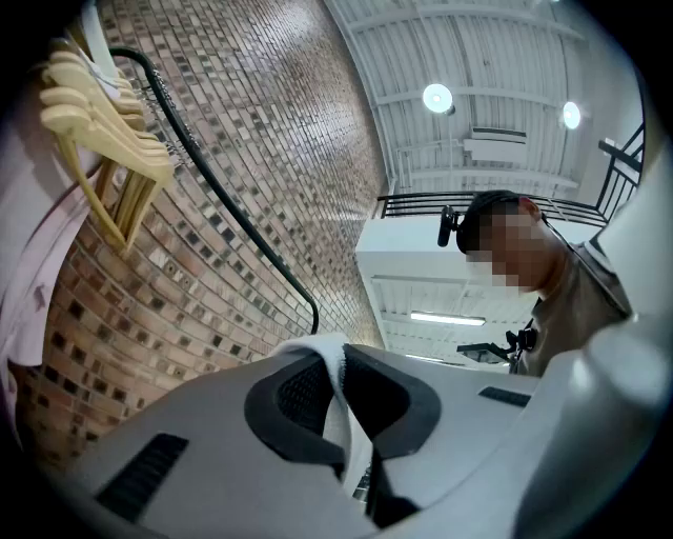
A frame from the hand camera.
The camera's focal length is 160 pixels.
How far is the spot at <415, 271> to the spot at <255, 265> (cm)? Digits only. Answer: 161.2
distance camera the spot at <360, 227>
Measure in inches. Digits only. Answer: 74.5
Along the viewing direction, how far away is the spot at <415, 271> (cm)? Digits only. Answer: 167.0
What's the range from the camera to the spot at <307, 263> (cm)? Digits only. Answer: 104.5
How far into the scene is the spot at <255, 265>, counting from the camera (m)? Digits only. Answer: 0.699
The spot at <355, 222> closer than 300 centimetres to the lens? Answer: yes
